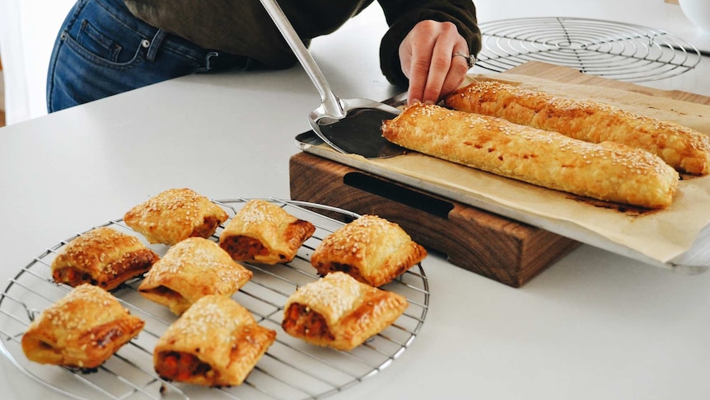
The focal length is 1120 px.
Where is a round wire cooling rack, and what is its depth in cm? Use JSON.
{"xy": [586, 48], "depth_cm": 155.0}
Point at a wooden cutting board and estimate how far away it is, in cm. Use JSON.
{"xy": [451, 217], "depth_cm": 94.8}
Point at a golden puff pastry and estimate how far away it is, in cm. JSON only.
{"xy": [535, 157], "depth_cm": 98.4}
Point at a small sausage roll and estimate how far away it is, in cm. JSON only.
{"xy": [340, 312], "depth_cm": 83.4}
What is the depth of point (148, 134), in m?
1.251
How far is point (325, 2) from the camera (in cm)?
139.2
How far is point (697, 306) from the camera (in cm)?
90.9
